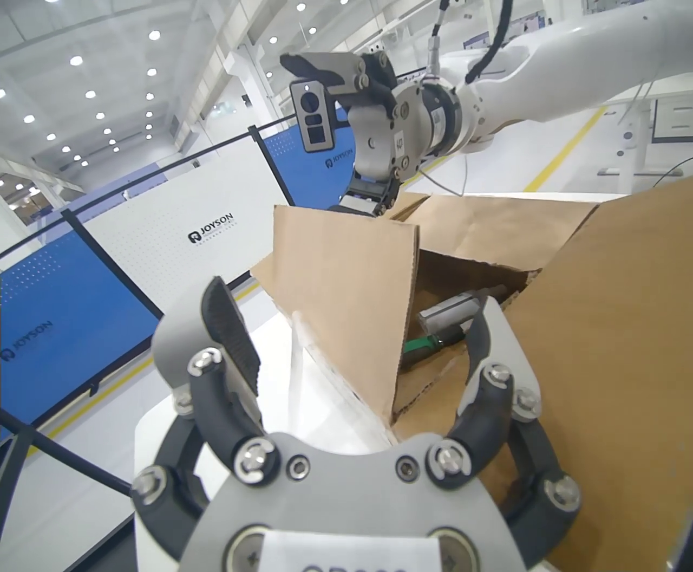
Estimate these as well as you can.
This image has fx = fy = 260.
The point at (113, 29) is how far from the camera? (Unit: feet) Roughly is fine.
Depth: 10 feet.
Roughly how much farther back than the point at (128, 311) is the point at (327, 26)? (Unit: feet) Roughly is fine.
Estimated 10 feet.
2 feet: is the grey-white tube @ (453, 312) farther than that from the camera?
No.
